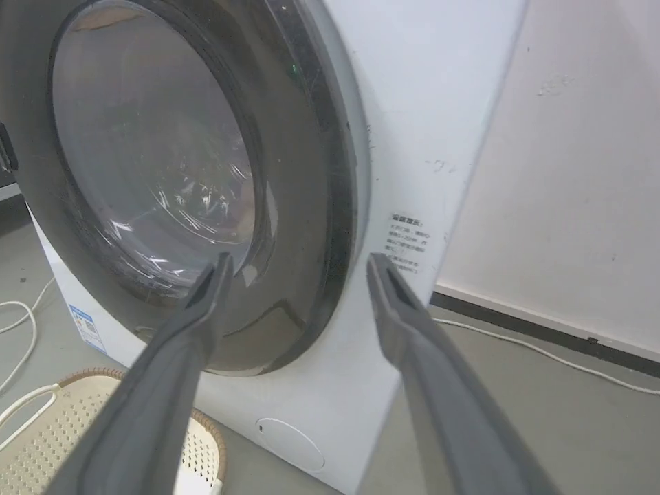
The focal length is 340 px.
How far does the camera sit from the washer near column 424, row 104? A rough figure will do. About 0.22 m from the camera.
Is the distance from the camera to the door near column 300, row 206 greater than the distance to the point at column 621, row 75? no
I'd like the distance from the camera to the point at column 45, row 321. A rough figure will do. I'd estimate 0.72 m.
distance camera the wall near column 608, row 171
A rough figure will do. Estimated at 0.65 m.
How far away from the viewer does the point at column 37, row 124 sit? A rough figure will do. Looks like 0.36 m.
